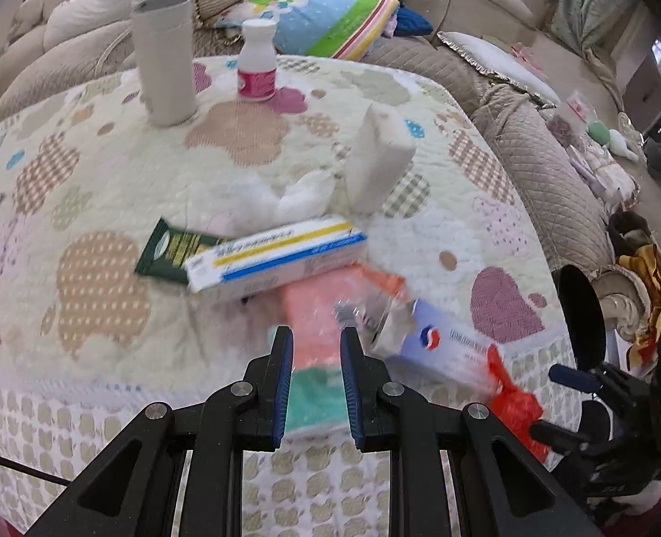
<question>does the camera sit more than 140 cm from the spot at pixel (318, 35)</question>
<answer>No</answer>
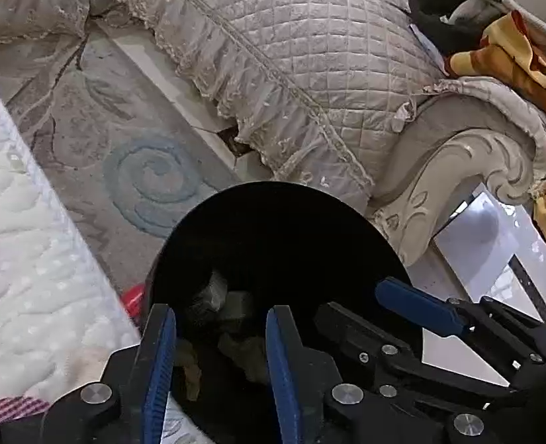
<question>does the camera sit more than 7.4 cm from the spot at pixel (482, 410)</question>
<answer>Yes</answer>
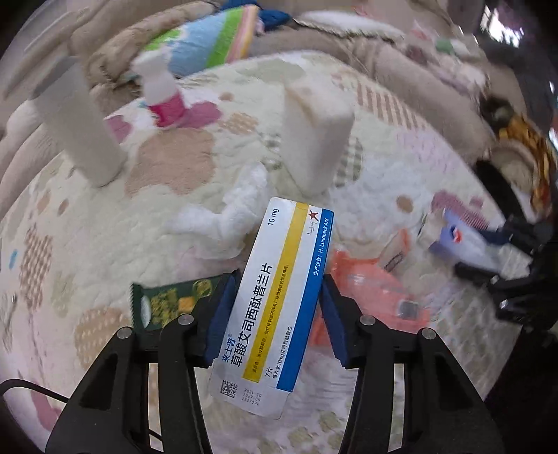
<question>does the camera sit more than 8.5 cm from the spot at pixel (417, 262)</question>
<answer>Yes</answer>
